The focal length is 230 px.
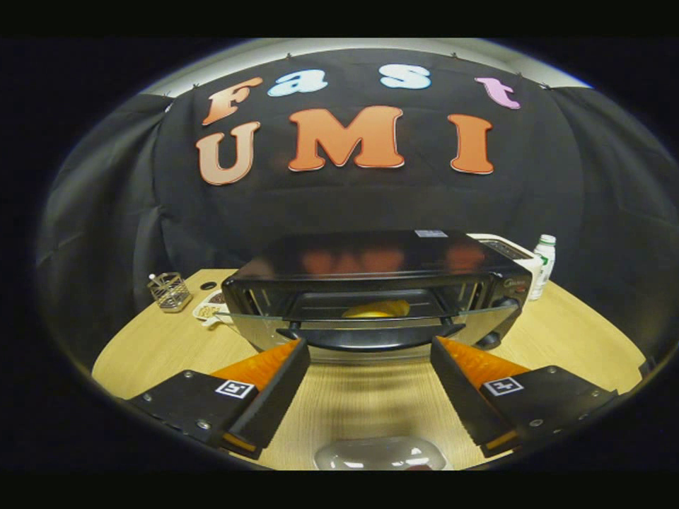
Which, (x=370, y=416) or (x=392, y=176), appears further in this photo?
(x=392, y=176)

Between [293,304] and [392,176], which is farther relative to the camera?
[392,176]

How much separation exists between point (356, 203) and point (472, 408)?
0.800 m

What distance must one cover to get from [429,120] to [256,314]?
846 millimetres

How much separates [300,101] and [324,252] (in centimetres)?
77.2

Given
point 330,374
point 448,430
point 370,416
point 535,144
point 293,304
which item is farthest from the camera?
point 535,144

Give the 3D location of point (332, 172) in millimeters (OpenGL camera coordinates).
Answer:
(-34, 338, -782)

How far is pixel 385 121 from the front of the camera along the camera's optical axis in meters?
0.679

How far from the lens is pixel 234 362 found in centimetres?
32.9

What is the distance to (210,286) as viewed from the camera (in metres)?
0.691

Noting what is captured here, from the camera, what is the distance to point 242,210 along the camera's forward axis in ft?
2.935

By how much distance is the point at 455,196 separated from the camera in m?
0.738

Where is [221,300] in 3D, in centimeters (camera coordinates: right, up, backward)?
(-32.6, -13.6, -56.4)

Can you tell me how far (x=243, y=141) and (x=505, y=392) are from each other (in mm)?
1045

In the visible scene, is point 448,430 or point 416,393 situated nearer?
point 448,430

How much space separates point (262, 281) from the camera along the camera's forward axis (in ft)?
0.808

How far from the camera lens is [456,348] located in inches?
4.52

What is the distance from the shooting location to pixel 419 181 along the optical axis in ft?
2.437

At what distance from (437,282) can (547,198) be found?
91.3 centimetres

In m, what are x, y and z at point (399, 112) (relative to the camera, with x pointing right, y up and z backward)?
(0.191, 0.587, -0.654)

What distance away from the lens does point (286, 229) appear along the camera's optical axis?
894 millimetres

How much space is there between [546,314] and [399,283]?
0.430 meters

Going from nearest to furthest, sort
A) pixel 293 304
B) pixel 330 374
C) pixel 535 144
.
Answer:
1. pixel 330 374
2. pixel 293 304
3. pixel 535 144
